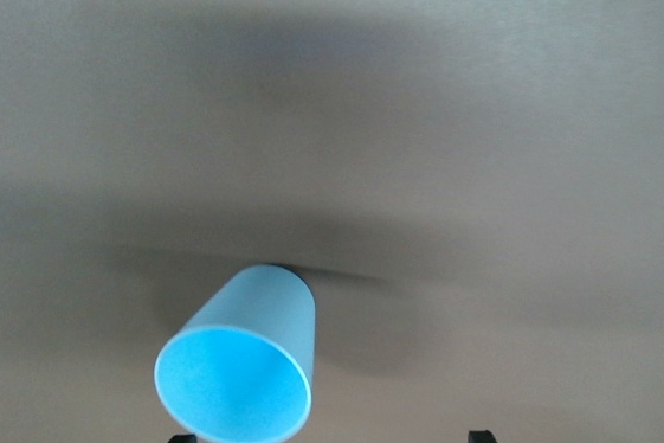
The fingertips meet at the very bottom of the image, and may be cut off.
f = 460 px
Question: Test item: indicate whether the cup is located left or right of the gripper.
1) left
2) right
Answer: 1)

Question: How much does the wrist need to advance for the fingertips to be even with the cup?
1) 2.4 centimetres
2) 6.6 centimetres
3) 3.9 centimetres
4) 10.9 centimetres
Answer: 4)

